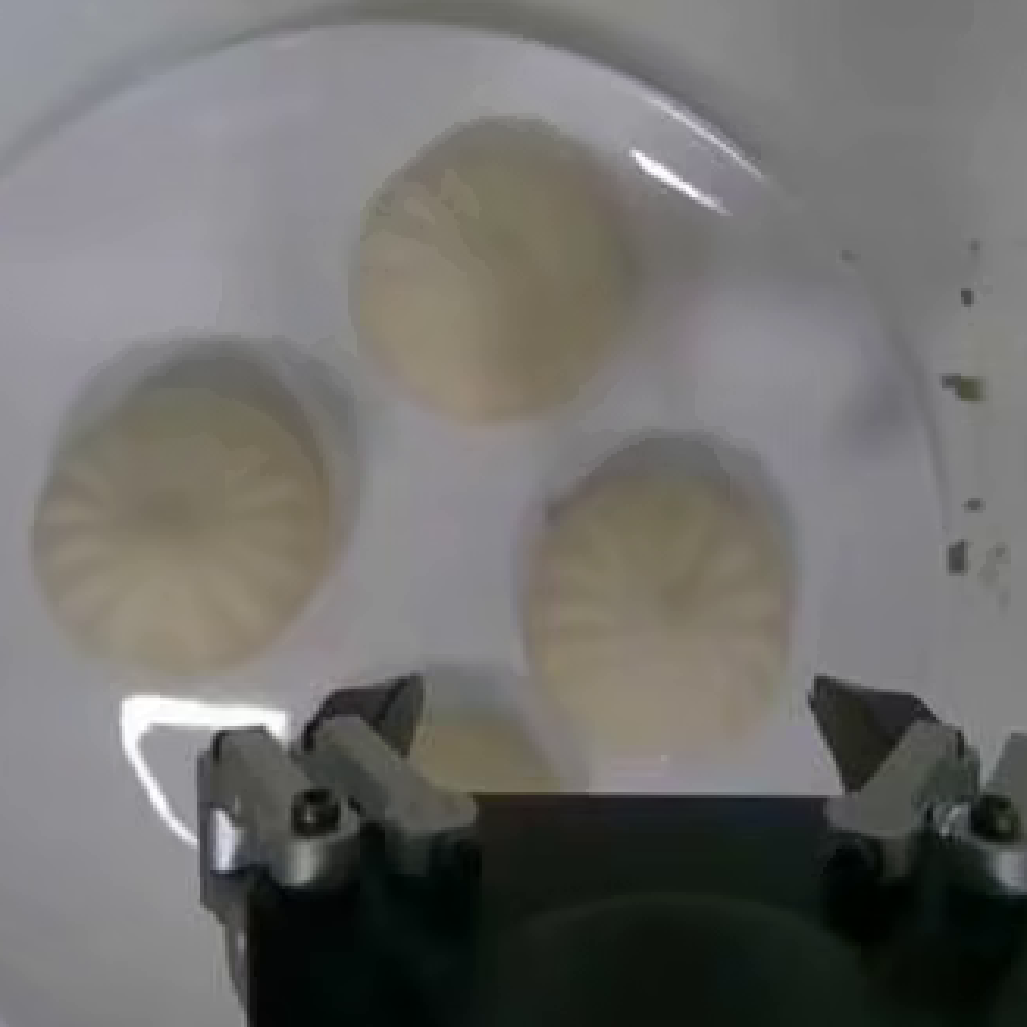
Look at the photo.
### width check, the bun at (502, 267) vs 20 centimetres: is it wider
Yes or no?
no

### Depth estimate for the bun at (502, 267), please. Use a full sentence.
The bun at (502, 267) appears at a camera distance of 289 millimetres.

